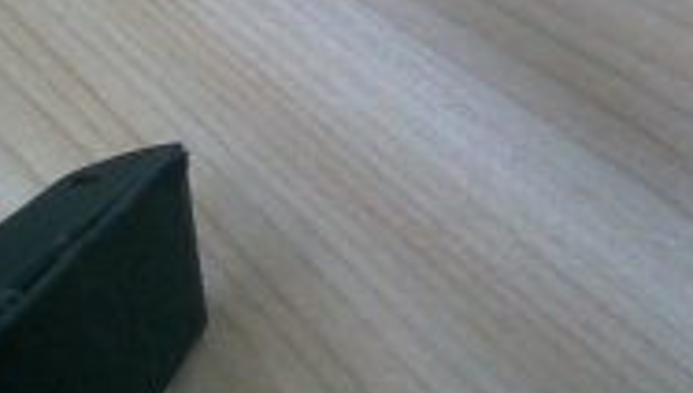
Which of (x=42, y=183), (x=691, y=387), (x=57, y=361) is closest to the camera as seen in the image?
(x=57, y=361)

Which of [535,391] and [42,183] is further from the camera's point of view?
[42,183]

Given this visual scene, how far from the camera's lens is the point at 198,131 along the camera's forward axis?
0.11 m

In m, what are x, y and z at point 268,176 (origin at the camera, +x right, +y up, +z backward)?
(-0.009, 0.003, -0.108)

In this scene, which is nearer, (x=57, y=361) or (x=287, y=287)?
(x=57, y=361)

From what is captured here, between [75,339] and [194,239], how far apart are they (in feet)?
0.06

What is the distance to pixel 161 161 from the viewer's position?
0.08m

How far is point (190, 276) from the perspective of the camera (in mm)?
86

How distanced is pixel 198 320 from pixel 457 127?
0.128 ft

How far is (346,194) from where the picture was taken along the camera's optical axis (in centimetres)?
10.5

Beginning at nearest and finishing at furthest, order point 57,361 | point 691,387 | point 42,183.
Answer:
point 57,361 → point 691,387 → point 42,183

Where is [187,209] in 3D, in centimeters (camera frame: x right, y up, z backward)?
(-1.5, -0.1, -8.4)

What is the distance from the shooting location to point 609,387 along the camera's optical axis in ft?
0.30

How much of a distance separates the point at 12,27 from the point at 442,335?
0.08m

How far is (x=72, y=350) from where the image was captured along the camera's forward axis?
68mm

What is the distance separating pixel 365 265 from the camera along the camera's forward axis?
0.333ft

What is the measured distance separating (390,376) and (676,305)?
34 mm

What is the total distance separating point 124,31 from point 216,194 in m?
0.03

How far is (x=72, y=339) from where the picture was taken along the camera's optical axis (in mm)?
68

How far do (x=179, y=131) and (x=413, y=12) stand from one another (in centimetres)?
3.5

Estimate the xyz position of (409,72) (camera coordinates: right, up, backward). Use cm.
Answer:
(0.9, 1.7, -11.0)

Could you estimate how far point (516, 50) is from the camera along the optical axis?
108 millimetres
